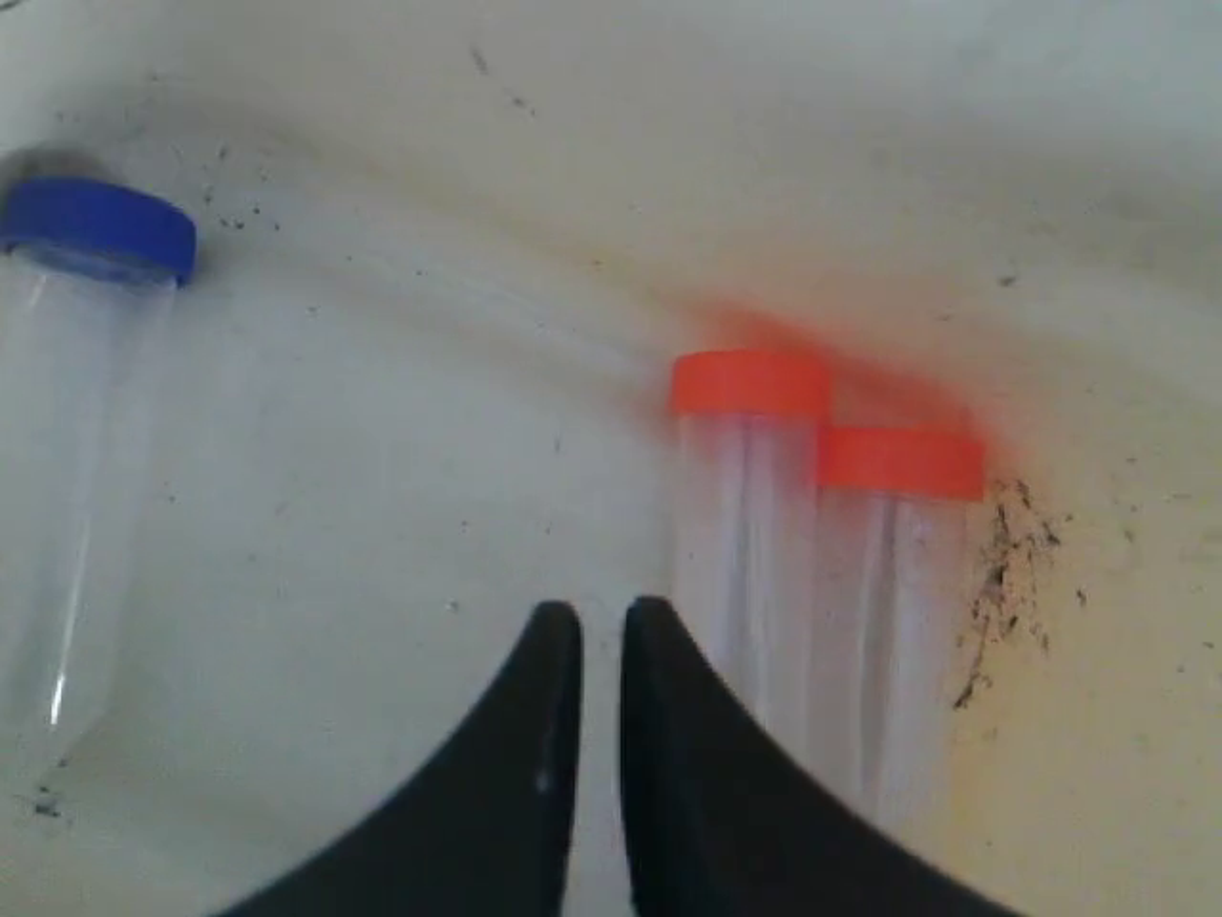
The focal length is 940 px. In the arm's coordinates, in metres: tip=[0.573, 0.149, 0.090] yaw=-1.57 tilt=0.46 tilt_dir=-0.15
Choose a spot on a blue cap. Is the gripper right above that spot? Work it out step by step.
Blue cap: at (104, 230)
Going straight down, the gripper lands at: (576, 611)
Error right in the picture ≈ -0.095 m
Error up in the picture ≈ 0.074 m
Picture right, in the arm's axes = (cos(yaw), sin(yaw)) = (cos(-1.57), sin(-1.57)) = (0.001, -1.000)
Picture up, in the arm's axes = (-sin(yaw), cos(yaw)) = (1.000, 0.001)
Move = error right × picture right + error up × picture up = -0.095 × (0.001, -1.000) + 0.074 × (1.000, 0.001) = (0.074, 0.095) m
New position = tip + move = (0.573, 0.149) + (0.074, 0.095) = (0.647, 0.244) m
Length of the move = √(0.074² + 0.095²) = 0.120 m
Lined up (within 0.02 m)? 0.120 ≥ 0.02, so no
